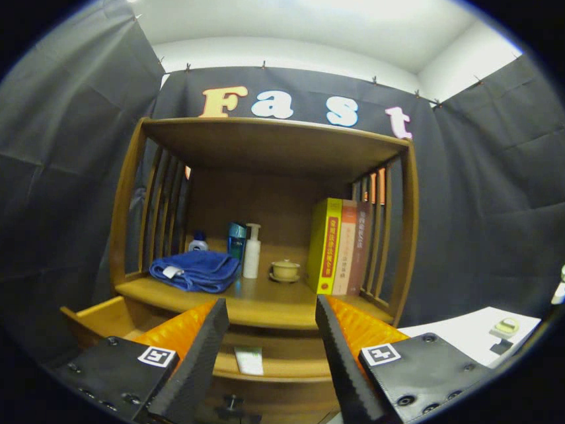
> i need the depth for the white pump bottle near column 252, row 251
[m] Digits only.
0.632
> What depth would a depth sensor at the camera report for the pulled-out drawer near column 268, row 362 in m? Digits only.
0.327
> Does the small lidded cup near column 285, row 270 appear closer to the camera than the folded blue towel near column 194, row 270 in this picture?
no
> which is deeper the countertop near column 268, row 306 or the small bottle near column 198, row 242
small bottle
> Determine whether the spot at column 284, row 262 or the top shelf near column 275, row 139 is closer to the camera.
top shelf near column 275, row 139
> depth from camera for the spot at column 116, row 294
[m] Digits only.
0.317
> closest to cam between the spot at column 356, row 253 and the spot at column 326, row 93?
spot at column 356, row 253
